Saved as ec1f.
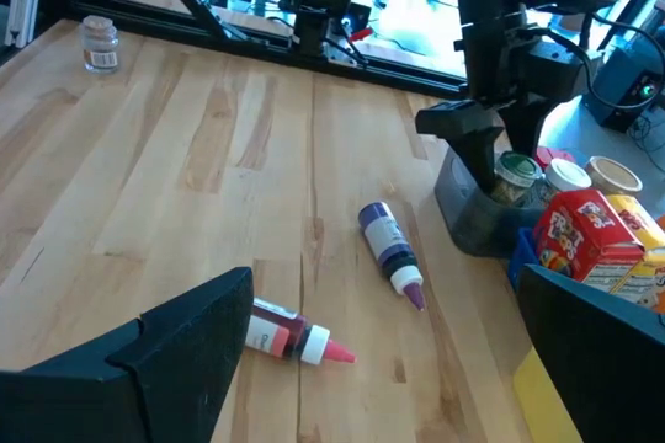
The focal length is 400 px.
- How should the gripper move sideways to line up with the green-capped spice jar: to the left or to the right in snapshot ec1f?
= right
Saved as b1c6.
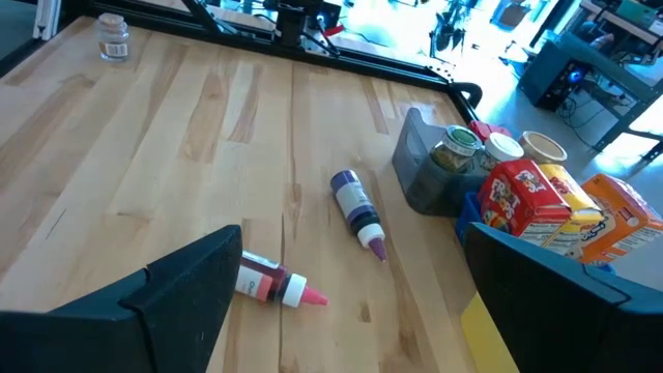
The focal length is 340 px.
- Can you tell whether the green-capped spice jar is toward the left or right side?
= right
